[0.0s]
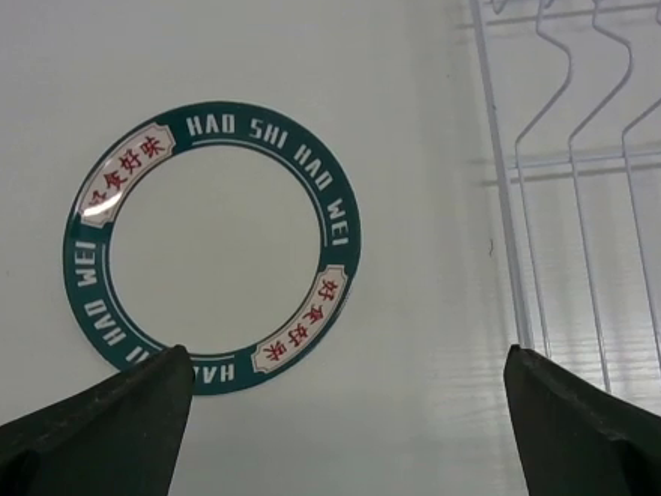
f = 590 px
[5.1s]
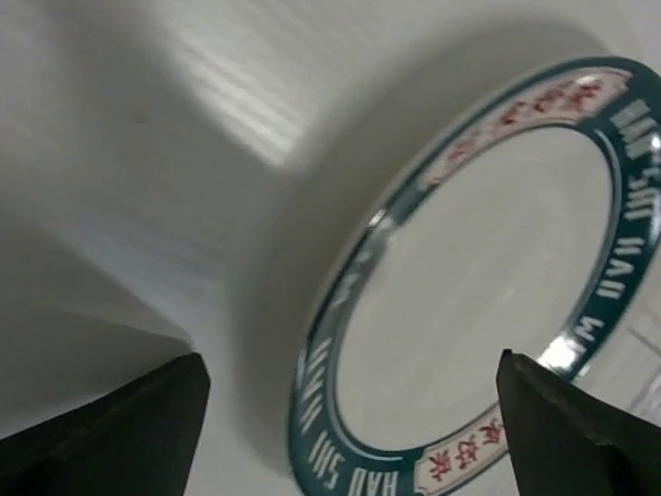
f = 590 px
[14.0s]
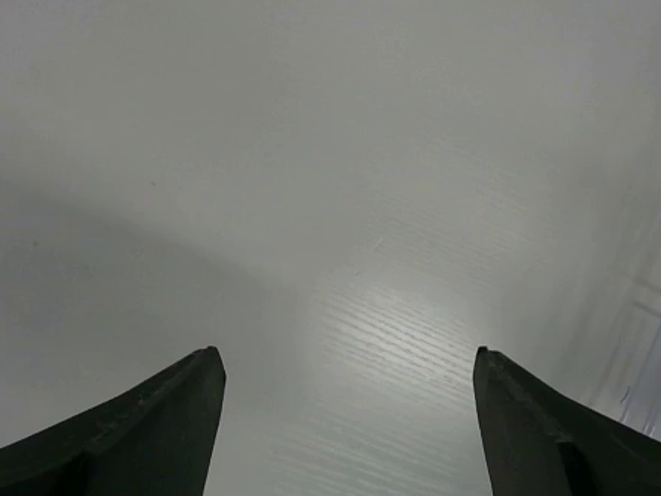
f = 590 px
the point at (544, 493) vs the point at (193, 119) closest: The point at (544, 493).
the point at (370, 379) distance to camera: 32 cm.
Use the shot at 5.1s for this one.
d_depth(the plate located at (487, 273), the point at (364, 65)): 7 cm.
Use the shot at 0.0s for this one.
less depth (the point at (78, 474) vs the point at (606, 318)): The point at (78, 474).
